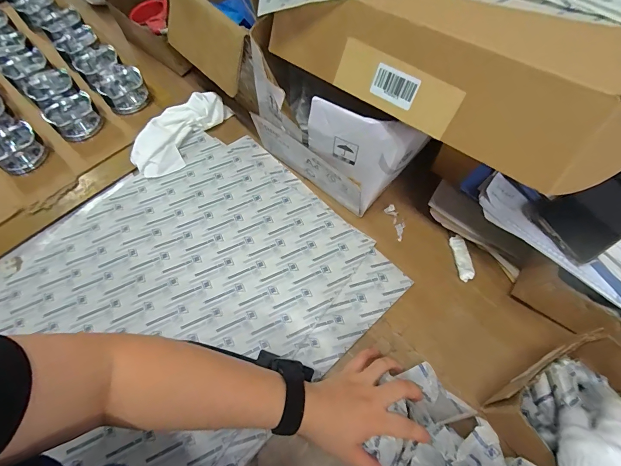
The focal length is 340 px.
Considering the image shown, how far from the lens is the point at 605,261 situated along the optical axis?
39.0cm

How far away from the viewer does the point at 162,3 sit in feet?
2.364

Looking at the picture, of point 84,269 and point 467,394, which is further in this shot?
point 84,269

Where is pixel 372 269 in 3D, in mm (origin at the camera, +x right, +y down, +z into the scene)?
(95, 55, 519)

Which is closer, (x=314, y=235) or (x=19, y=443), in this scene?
(x=19, y=443)

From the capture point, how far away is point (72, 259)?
1.724 ft

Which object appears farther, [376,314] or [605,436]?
[376,314]

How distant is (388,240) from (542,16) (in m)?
0.330

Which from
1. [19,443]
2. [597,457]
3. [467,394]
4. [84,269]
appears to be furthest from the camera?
[84,269]

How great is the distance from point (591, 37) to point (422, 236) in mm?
321

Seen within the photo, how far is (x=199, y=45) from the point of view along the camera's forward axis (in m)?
0.554

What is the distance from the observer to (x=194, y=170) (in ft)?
1.981

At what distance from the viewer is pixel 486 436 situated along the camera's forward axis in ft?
1.146

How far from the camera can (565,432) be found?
1.071 feet

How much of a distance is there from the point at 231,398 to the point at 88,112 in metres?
0.581

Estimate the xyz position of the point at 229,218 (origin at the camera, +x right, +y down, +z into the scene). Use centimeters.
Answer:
(-13.3, -2.4, 56.1)

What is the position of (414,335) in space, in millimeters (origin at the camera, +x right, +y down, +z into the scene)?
(147, 144, 481)

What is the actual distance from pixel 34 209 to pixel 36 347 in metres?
0.415

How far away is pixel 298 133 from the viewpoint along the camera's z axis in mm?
485

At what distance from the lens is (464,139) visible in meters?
0.320

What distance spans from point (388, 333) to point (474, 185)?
232mm

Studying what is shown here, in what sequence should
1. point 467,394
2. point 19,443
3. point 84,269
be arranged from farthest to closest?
point 84,269, point 467,394, point 19,443

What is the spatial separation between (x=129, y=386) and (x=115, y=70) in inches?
24.05
